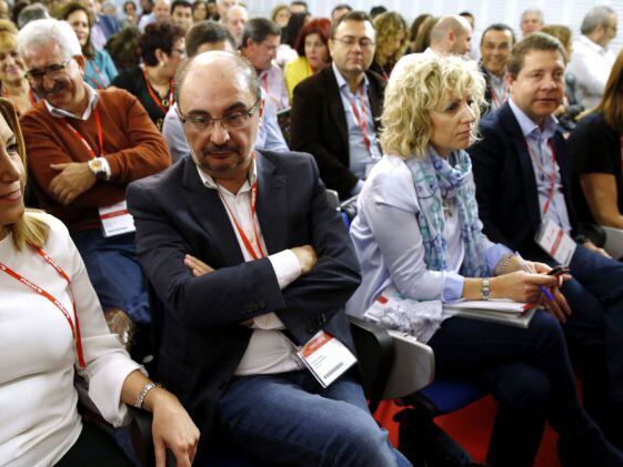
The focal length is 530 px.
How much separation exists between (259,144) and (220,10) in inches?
192

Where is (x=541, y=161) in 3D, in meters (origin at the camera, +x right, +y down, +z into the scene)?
(1.09, -0.34, 2.64)

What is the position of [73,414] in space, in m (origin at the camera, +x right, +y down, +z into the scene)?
(-0.63, 0.48, 1.36)

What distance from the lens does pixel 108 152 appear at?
236 cm

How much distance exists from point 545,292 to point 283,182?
107 cm

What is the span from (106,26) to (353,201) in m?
8.33

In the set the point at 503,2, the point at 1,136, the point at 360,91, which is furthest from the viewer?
the point at 503,2

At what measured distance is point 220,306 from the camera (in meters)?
1.38

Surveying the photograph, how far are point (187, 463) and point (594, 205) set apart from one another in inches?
98.7

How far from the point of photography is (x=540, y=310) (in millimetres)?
1991

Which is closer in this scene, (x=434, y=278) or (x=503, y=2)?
(x=434, y=278)

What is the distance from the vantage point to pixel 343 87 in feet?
11.6

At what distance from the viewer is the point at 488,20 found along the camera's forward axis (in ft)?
28.4

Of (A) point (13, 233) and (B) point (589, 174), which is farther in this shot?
(B) point (589, 174)

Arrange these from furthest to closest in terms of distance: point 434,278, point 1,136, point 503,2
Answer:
point 503,2
point 434,278
point 1,136

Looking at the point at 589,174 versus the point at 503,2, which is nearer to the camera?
the point at 589,174

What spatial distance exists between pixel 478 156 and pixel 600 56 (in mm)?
4429

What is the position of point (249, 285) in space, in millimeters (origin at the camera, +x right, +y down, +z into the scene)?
(-166, 138, 1400)

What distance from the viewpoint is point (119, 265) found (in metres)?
2.15

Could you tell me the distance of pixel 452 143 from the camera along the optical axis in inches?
79.9

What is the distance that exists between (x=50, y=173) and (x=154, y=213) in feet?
2.94

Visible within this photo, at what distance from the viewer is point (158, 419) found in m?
1.28

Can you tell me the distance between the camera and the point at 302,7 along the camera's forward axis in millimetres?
8831
